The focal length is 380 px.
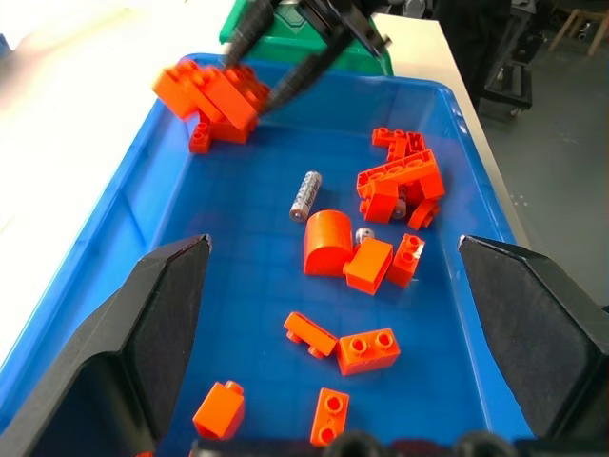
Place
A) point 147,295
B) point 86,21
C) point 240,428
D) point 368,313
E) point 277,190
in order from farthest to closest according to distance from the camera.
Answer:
point 86,21 → point 277,190 → point 368,313 → point 240,428 → point 147,295

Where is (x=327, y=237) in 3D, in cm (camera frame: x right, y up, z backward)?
(1.4, -0.4, -22.8)

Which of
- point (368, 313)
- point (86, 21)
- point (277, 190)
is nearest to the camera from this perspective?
point (368, 313)

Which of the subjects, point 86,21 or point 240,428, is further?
point 86,21

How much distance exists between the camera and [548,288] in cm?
6.7

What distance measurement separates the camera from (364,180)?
0.296 m

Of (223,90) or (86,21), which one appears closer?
(223,90)

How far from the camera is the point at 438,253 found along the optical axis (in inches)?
10.54

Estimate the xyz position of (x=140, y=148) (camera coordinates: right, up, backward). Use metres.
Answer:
(-0.099, 0.050, -0.227)

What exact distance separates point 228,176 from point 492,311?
246mm

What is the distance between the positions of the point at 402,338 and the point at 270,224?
117mm

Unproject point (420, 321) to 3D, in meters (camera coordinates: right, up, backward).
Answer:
(0.072, -0.056, -0.232)

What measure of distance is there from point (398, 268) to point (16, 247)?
0.805ft

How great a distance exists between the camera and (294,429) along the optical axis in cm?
18.4

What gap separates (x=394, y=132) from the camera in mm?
342

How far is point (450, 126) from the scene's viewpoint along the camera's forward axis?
289mm

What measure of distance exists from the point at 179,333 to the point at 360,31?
0.726 feet

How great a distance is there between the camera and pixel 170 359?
0.073 m

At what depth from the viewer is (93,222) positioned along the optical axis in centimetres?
18.8

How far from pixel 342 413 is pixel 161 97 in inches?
8.74

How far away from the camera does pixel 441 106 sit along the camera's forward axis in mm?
312

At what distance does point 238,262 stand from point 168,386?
17.6 cm

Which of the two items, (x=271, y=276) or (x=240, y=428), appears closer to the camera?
(x=240, y=428)
